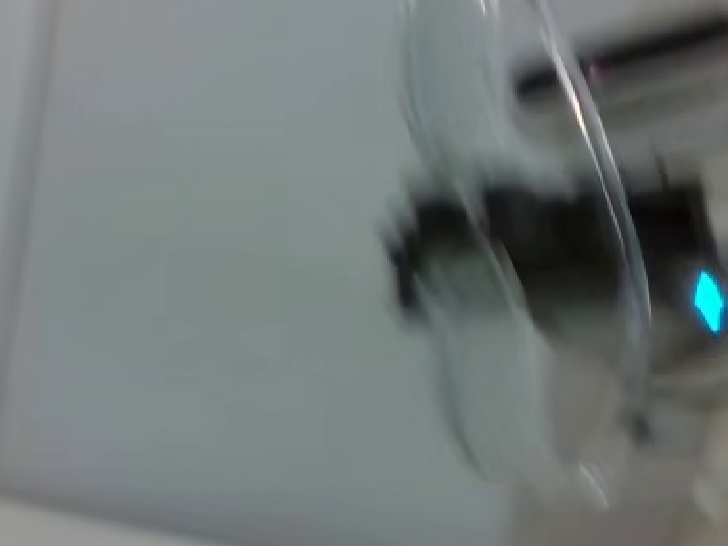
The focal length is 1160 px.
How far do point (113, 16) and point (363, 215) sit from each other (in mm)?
205

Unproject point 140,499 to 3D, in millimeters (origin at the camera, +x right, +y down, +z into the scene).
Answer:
(-155, 158, 799)

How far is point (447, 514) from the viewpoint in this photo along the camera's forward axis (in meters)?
0.80

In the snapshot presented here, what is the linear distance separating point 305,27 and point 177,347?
0.23 meters

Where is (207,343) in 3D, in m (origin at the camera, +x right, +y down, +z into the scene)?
(-0.105, 0.048, 0.782)

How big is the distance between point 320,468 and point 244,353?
0.315ft

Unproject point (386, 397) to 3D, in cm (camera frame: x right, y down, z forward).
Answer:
(1.5, 8.4, 78.7)

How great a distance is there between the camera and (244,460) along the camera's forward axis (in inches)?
31.29

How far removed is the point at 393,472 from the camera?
31.32 inches

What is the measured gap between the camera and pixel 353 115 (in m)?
0.76

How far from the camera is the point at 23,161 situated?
720mm

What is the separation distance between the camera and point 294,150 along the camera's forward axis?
763 millimetres

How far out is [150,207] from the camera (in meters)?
0.77

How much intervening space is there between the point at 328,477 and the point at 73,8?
0.35 m

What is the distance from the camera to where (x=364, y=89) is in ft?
2.49

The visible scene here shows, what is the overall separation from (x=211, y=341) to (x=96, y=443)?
109mm

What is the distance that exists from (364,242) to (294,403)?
0.394 ft

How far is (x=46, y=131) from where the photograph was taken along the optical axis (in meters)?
0.75
